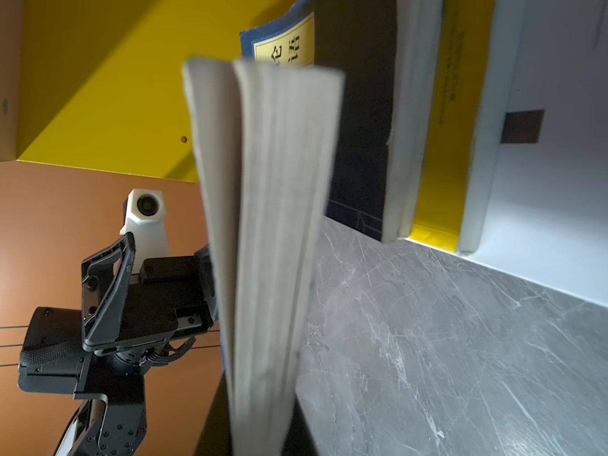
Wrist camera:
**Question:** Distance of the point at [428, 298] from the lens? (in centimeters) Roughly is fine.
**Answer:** 37

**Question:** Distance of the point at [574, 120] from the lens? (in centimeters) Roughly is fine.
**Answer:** 13

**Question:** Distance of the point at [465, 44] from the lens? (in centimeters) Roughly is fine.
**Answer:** 14

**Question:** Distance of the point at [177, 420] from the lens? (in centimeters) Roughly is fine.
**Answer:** 73

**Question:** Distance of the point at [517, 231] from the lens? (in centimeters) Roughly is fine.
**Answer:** 14

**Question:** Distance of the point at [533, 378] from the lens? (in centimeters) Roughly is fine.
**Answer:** 29

